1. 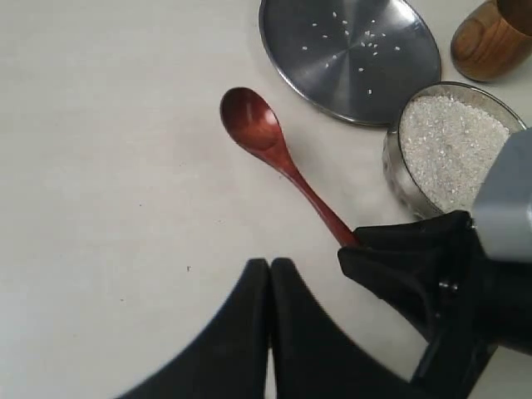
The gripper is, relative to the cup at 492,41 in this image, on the left.
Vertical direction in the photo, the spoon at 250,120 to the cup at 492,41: up.
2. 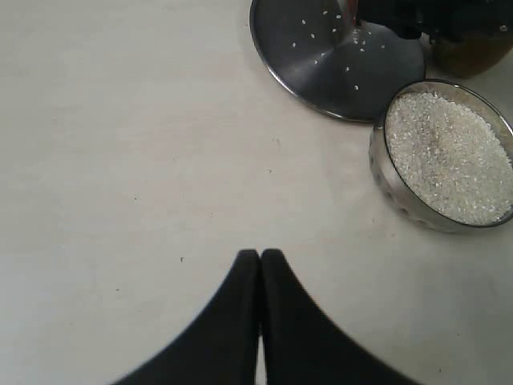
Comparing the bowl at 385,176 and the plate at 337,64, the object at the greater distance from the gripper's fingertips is the plate.
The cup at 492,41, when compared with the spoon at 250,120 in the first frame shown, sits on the right.
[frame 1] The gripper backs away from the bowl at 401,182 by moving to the left.
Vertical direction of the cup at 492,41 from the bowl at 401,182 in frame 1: up
